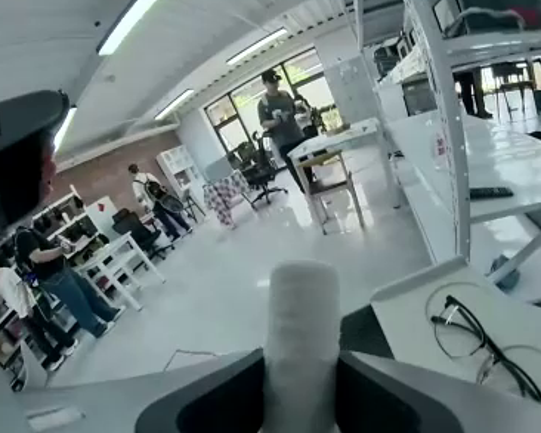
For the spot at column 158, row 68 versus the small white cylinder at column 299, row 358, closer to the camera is the small white cylinder at column 299, row 358.
